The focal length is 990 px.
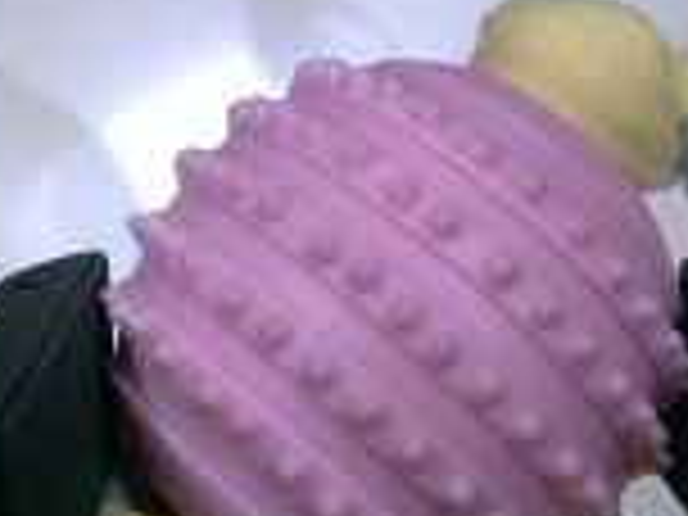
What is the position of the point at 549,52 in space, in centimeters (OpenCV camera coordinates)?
(2.0, -2.0, 9.7)

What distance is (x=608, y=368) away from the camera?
0.084 metres

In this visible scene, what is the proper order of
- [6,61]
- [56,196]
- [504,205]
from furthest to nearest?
[56,196]
[6,61]
[504,205]

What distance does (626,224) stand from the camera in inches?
3.45

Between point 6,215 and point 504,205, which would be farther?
point 6,215

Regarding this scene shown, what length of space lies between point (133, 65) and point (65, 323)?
0.295m

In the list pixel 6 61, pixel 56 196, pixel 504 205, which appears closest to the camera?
pixel 504 205

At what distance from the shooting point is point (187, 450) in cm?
8.4

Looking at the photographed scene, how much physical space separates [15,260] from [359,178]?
0.271 m

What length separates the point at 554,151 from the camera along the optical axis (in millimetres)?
87

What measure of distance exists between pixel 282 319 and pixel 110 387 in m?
0.020

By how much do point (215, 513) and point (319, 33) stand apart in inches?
12.41

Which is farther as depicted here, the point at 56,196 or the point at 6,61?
the point at 56,196

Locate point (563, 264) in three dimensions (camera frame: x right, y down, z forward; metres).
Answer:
(0.018, 0.001, 0.083)

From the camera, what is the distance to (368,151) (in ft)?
0.276

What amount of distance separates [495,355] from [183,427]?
2.7cm

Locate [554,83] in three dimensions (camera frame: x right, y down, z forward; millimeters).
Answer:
(20, -17, 96)

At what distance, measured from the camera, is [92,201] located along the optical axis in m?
0.356

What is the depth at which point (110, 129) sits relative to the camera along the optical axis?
0.366 meters

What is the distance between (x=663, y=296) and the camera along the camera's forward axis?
0.292 ft

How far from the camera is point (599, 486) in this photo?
0.275ft

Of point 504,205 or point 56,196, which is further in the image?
point 56,196

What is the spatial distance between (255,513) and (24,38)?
0.277 meters
